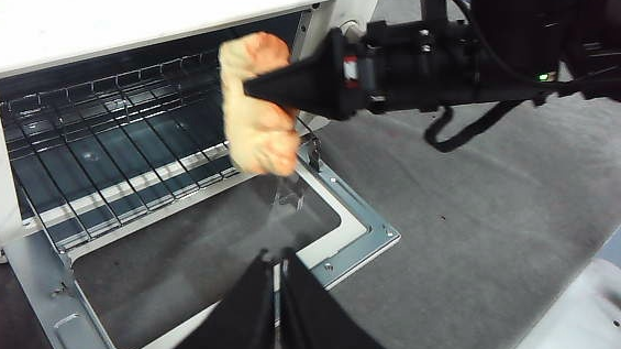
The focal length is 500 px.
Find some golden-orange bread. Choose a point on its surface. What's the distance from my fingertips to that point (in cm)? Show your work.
Where the fingertips would meet: pixel (281, 263), depth: about 12.3 cm
Golden-orange bread: pixel (263, 138), depth: about 36.5 cm
Ahead = object depth - fingertip depth = 36.5 - 12.3 = 24.2 cm
Right of the fingertips: about -1.2 cm
Down from the fingertips: about -3.4 cm
Distance = sqrt(ahead^2 + right^2 + down^2) = sqrt(24.2^2 + (-1.2)^2 + (-3.4)^2) = 24.5 cm
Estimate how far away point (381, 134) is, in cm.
63.0
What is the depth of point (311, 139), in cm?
57.4
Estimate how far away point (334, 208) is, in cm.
48.9
